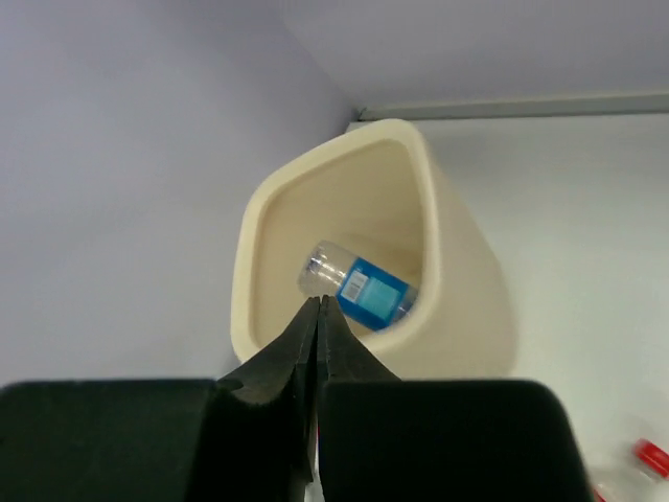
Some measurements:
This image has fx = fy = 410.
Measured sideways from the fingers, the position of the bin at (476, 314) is 4.5 inches right.
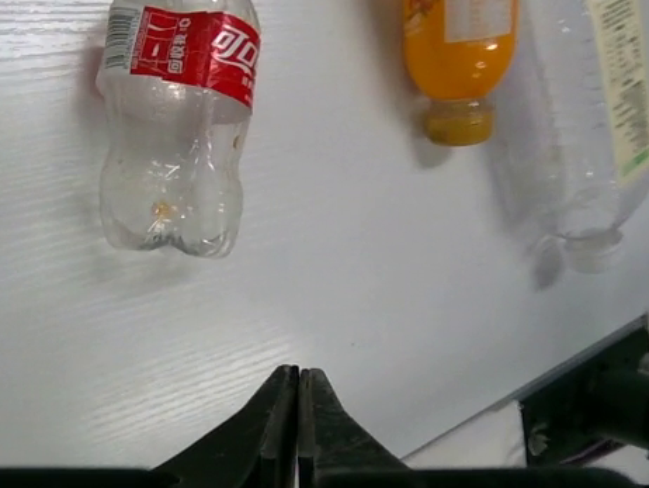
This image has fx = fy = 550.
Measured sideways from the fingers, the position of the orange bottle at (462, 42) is 3.3 inches right.
